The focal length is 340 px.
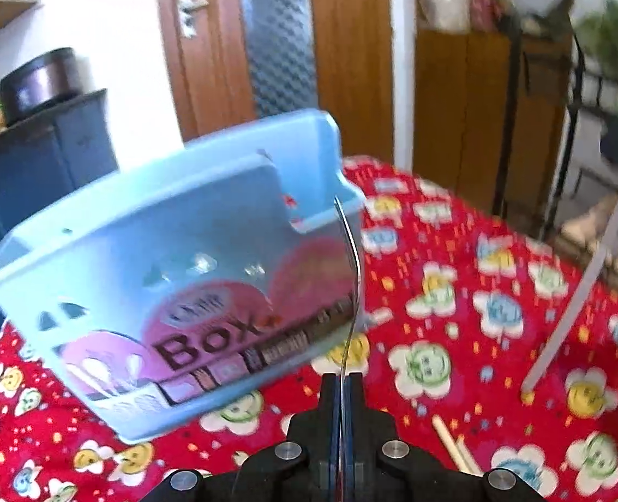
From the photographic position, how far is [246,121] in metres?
1.269

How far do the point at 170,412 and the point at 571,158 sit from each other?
71.8 centimetres

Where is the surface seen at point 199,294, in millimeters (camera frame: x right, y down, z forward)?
(-47, 18, 140)

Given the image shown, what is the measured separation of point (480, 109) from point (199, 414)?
39.13 inches

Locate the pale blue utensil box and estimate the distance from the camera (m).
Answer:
(178,261), 0.130 m

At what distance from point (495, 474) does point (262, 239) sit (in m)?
0.121

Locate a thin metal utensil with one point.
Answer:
(357, 270)

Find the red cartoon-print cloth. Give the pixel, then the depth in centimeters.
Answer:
(489, 314), 20.5 centimeters

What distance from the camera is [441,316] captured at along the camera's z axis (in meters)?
0.207

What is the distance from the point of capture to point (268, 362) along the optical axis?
18.2cm

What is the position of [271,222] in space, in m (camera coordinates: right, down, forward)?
(-0.016, -0.012, 0.141)

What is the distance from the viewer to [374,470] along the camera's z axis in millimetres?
68

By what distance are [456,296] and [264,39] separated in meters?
1.253

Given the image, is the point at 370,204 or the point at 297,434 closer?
the point at 297,434

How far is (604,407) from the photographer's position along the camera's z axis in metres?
0.128

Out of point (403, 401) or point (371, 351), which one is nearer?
point (403, 401)

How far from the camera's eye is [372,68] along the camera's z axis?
1221 millimetres

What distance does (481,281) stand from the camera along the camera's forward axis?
22.7 centimetres

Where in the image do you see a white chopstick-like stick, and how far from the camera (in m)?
[577,293], 0.115 m

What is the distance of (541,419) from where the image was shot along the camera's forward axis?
0.458 ft

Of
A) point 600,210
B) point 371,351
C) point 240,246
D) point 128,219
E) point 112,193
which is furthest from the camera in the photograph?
point 600,210
